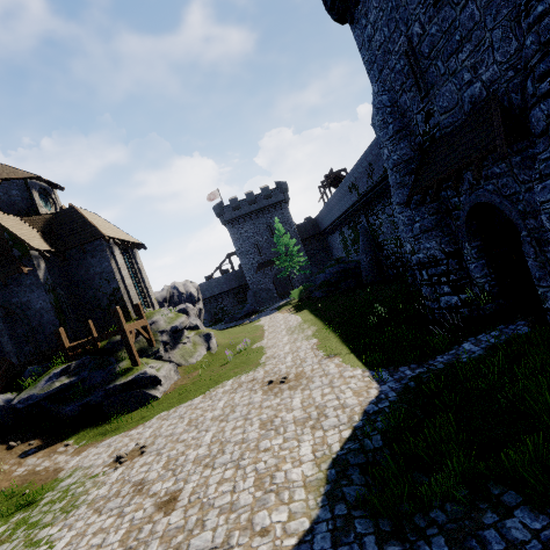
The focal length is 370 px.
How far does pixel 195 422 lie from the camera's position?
1285cm

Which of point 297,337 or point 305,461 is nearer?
point 305,461

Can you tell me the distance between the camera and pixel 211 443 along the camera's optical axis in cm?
1051

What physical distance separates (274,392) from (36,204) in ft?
75.1

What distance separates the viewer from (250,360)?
19.7 metres

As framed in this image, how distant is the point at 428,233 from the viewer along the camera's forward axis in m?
14.4

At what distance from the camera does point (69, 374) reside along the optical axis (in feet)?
59.8

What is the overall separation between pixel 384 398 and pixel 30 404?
1550cm

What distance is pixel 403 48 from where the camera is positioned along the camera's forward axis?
12316 millimetres

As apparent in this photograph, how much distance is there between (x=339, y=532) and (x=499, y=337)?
8.08m

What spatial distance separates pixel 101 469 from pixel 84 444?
424 cm

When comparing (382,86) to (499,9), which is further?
(382,86)

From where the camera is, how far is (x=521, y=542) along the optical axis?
14.8 ft

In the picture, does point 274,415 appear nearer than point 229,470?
No

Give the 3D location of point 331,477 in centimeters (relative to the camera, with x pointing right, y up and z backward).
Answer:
(109, -385, -704)

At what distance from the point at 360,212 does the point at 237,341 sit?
1734 cm

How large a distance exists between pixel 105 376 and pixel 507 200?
18.5m

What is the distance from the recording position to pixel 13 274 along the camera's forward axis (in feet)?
70.8

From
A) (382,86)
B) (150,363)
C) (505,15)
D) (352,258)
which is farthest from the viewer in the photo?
(352,258)

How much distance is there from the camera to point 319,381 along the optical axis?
12.2 m

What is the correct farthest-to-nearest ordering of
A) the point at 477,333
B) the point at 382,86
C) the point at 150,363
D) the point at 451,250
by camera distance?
the point at 150,363, the point at 382,86, the point at 451,250, the point at 477,333

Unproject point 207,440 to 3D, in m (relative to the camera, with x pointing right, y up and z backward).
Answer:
(-1.91, -4.76, -10.89)

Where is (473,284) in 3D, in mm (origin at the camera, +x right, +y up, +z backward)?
(7318, -360, -13165)
